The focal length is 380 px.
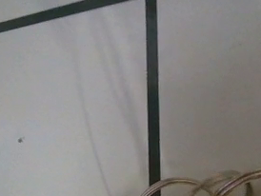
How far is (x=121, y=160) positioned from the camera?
0.113 m

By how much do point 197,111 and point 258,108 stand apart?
16 millimetres

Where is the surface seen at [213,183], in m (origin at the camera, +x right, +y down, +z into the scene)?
(0.022, 0.023, 0.096)

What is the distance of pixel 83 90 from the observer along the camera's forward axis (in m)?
0.123

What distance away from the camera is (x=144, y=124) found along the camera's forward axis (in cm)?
10.9

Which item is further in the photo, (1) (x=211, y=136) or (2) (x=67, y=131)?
(2) (x=67, y=131)

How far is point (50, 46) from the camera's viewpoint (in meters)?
0.133

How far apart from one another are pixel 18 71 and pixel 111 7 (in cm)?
4.5

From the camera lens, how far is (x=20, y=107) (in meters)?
0.139

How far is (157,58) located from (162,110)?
0.015 meters

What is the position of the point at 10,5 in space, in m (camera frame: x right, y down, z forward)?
(-0.045, -0.034, 0.146)

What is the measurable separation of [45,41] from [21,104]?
25 mm

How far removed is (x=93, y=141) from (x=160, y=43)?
0.037m

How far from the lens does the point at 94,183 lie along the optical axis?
118 mm

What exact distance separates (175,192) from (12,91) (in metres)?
0.075

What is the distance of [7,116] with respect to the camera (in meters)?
0.143

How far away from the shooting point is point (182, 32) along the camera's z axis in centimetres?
10.5

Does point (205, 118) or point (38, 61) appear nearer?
point (205, 118)

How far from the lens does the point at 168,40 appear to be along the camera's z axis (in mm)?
107

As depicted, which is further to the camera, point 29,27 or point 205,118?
point 29,27

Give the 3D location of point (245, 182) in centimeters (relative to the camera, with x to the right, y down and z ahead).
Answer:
(2.9, 2.1, 9.1)
